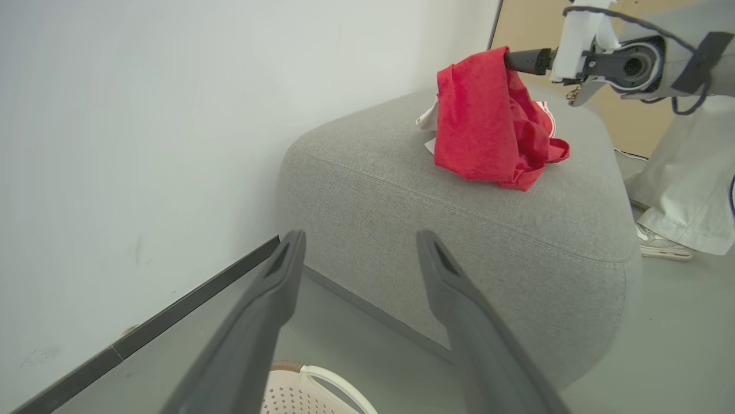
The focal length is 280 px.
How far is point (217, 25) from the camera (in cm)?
40.3
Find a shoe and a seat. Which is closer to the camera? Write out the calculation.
Shoe: pixel (657, 247), depth ≈ 74.5 cm
Seat: pixel (459, 230), depth ≈ 34.2 cm
Depths: 34.2 < 74.5
Closer: seat
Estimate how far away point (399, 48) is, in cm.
83.0
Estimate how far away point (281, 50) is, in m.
0.51
